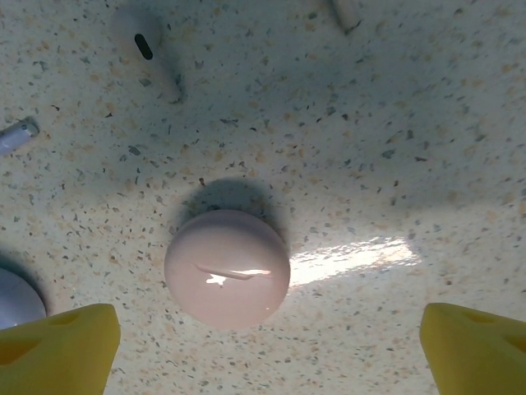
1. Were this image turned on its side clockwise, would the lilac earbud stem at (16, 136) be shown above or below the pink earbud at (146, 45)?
Above.
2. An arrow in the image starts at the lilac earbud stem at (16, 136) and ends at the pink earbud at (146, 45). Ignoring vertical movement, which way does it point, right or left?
Right.
